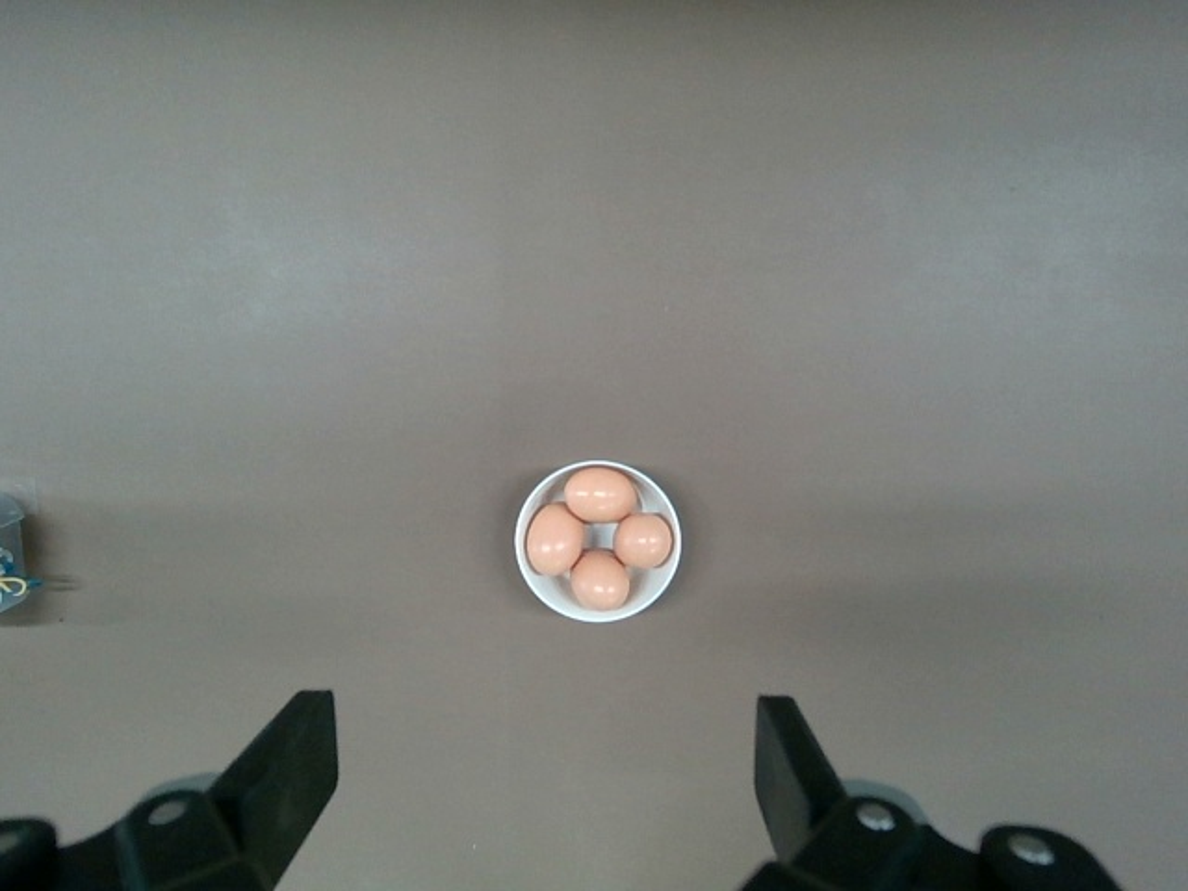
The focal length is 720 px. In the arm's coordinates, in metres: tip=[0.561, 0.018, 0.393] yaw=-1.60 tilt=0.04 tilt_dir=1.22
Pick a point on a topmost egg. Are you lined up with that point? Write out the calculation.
Topmost egg: pixel (600, 496)
Spot straight below the gripper: (595, 480)
Error right in the image ≈ 0.003 m
Error up in the image ≈ -0.011 m
Image right, in the arm's axes = (cos(yaw), sin(yaw)) = (cos(-1.60), sin(-1.60)) = (-0.029, -1.000)
Image up, in the arm's axes = (-sin(yaw), cos(yaw)) = (1.000, -0.029)
Move = error right · image right + error up · image up = 0.003 · (-0.029, -1.000) + (-0.011) · (1.000, -0.029) = (-0.011, -0.003) m
New position = tip + move = (0.561, 0.018) + (-0.011, -0.003) = (0.550, 0.015) m
Length of the move = √((-0.011)² + (-0.003)²) = 0.011 m
Lined up (within 0.02 m)? 0.011 < 0.02, so yes
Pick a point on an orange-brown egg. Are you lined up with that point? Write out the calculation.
Orange-brown egg: pixel (600, 583)
Spot straight below the gripper: (595, 480)
Error right in the image ≈ 0.003 m
Error up in the image ≈ -0.074 m
Image right, in the arm's axes = (cos(yaw), sin(yaw)) = (cos(-1.60), sin(-1.60)) = (-0.029, -1.000)
Image up, in the arm's axes = (-sin(yaw), cos(yaw)) = (1.000, -0.029)
Move = error right · image right + error up · image up = 0.003 · (-0.029, -1.000) + (-0.074) · (1.000, -0.029) = (-0.074, -0.001) m
New position = tip + move = (0.561, 0.018) + (-0.074, -0.001) = (0.487, 0.017) m
Length of the move = √((-0.074)² + (-0.001)²) = 0.074 m
Lined up (within 0.02 m)? 0.074 ≥ 0.02, so no
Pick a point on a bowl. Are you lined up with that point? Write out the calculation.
Bowl: pixel (650, 583)
Spot straight below the gripper: (595, 480)
Error right in the image ≈ 0.039 m
Error up in the image ≈ -0.080 m
Image right, in the arm's axes = (cos(yaw), sin(yaw)) = (cos(-1.60), sin(-1.60)) = (-0.029, -1.000)
Image up, in the arm's axes = (-sin(yaw), cos(yaw)) = (1.000, -0.029)
Move = error right · image right + error up · image up = 0.039 · (-0.029, -1.000) + (-0.080) · (1.000, -0.029) = (-0.081, -0.037) m
New position = tip + move = (0.561, 0.018) + (-0.081, -0.037) = (0.480, -0.019) m
Length of the move = √((-0.081)² + (-0.037)²) = 0.089 m
Lined up (within 0.02 m)? 0.089 ≥ 0.02, so no
